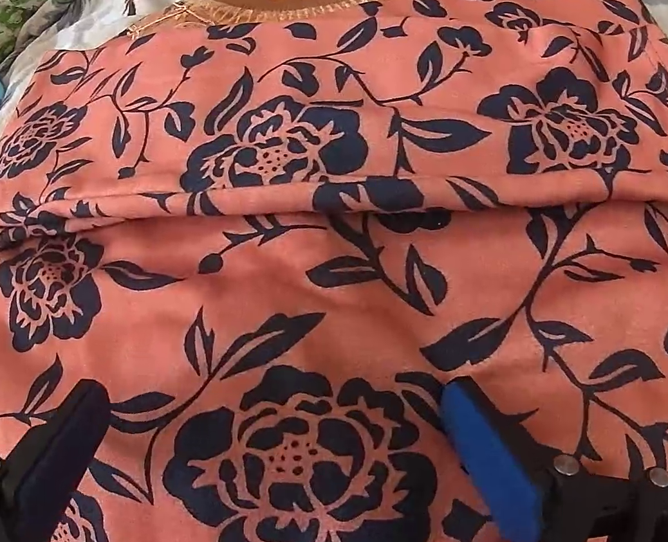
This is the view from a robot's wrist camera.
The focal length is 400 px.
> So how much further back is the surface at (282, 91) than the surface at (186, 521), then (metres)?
0.074
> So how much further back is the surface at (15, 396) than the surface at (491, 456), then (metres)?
0.038
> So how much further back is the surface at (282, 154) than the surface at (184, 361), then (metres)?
0.022
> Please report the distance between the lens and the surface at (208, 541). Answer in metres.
0.086
